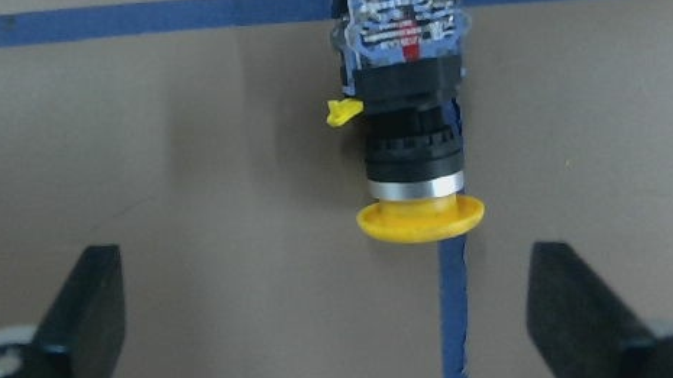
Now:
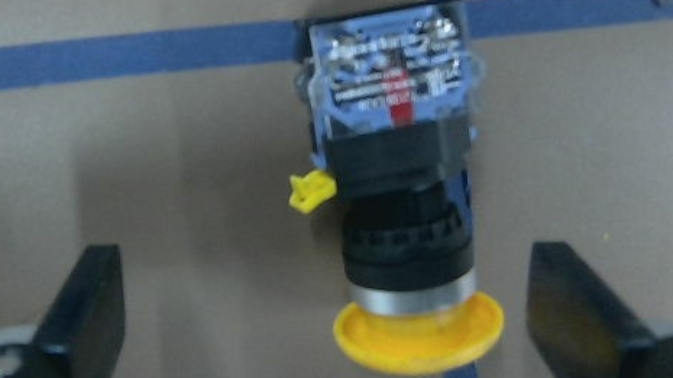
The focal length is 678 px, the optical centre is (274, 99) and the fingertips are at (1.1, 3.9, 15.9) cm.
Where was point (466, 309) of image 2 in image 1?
[457, 200]
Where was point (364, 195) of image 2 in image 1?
[383, 112]
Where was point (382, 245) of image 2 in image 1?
[396, 149]
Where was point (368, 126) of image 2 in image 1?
[386, 61]
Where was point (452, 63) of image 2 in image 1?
[448, 17]
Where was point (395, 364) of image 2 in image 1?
[404, 234]
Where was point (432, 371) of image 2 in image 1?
[430, 239]
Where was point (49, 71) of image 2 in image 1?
[149, 23]
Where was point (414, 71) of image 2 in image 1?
[421, 22]
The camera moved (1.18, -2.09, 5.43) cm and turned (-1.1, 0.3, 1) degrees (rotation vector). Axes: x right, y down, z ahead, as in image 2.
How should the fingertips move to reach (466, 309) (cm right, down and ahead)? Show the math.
Same point in image 1: (457, 200)
Lens distortion: small
Corrected for the turn = (457, 200) rotated by (1.1, -0.3, -1) degrees = (454, 183)
Disparity in y = 183 - 309 = -126 px
Pixels from centre = 183 - 99 = 84 px
Depth = (focal length * move down - pixels from centre * move ahead) / disparity = (678 * (-2.09) - 84 * 5.43) / (-126) = (-1417.02 - 456.12) / (-126) = -1873.14 / (-126) = 14.9 cm
Right of the camera = (x - centre x) * depth / focal length = (466 - 274) * 14.9 / 678 = 4.2 cm
Down from the camera = (y - centre y) * depth / focal length = (309 - 99) * 14.9 / 678 = 4.6 cm
Offset = (right, down, depth) - fingertips = (4.2, 4.6, 14.9) - (1.1, 3.9, 15.9) = (3.1, 0.7, -1.0) cm
Between the fingers? maybe
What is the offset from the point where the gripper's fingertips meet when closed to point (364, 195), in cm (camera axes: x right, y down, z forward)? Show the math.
Same point in image 1: (383, 112)
Lens distortion: small
Corrected for the turn = (383, 112) rotated by (1.1, -0.3, -1) degrees = (379, 97)
Disparity in y = 97 - 195 = -98 px
Pixels from centre = 97 - 99 = -2 px
Depth = (focal length * move down - pixels from centre * move ahead) / disparity = (678 * (-2.09) - (-2) * 5.43) / (-98) = (-1417.02 - (-10.86)) / (-98) = -1406.16 / (-98) = 14.3 cm
Right of the camera = (x - centre x) * depth / focal length = (364 - 274) * 14.3 / 678 = 1.9 cm
Down from the camera = (y - centre y) * depth / focal length = (195 - 99) * 14.3 / 678 = 2.0 cm
Offset = (right, down, depth) - fingertips = (1.9, 2.0, 14.3) - (1.1, 3.9, 15.9) = (0.8, -1.9, -1.6) cm
Between the fingers? no
